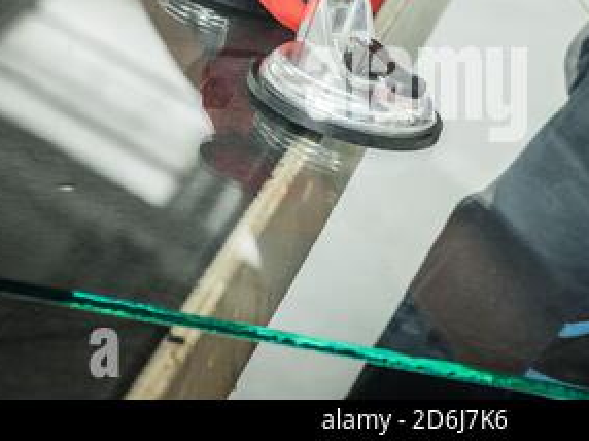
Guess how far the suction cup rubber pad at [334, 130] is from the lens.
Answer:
It's roughly 1189 millimetres from the lens.
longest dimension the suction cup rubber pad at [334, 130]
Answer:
Looks like 125 millimetres.
